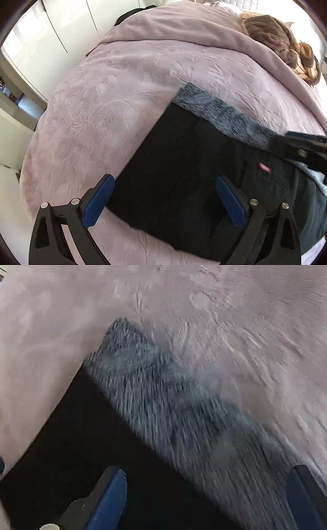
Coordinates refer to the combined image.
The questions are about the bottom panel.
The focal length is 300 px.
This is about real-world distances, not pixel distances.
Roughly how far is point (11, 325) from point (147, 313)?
22.5 centimetres

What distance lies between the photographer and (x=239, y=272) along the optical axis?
0.214m

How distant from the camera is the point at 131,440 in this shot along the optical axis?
0.213 m

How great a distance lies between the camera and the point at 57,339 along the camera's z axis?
294 mm

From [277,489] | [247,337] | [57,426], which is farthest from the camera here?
[57,426]

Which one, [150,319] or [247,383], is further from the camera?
[150,319]

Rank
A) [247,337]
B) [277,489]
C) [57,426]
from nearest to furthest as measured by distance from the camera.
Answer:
[277,489], [247,337], [57,426]

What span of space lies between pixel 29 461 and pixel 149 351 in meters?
0.157

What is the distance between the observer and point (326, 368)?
16.8cm

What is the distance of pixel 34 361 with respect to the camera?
0.998 feet

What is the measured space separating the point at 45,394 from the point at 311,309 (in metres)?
0.248

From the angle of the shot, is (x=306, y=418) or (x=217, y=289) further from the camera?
(x=217, y=289)

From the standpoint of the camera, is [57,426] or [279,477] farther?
[57,426]

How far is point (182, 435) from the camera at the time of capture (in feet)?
0.644

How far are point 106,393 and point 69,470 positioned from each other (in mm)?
72

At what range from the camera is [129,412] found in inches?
8.68

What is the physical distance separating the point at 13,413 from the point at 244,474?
0.838 ft

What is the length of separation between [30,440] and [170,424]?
16.2cm

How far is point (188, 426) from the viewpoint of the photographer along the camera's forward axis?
196 mm

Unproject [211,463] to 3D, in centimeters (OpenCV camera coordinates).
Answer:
(3.0, 4.2, 18.2)

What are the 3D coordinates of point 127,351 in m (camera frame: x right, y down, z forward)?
(-0.030, -0.037, 0.238)

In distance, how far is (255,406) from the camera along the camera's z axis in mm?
185

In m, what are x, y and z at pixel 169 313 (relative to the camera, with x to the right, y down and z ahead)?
(0.004, -0.067, 0.234)
